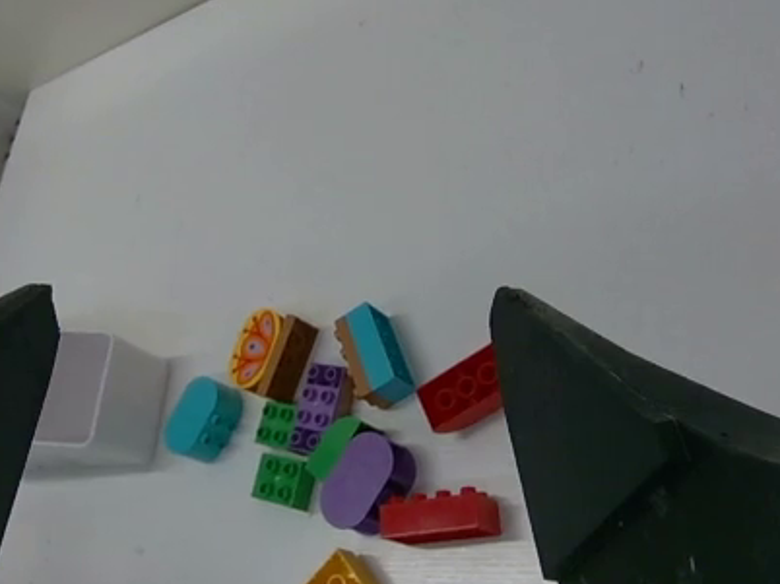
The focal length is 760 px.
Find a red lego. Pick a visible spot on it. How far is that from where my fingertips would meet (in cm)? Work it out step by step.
Where the fingertips would meet: at (270, 306), depth ≈ 14.9 cm
Red lego: at (466, 515), depth ≈ 42.7 cm
Ahead = object depth - fingertip depth = 42.7 - 14.9 = 27.8 cm
Right of the fingertips ≈ 10.0 cm
Down from the fingertips ≈ 15.4 cm
Total distance = √(ahead² + right² + down²) = √(27.8² + 10.0² + 15.4²) = 33.3 cm
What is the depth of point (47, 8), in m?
0.961
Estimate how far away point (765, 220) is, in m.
0.431
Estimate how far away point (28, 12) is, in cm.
96.7
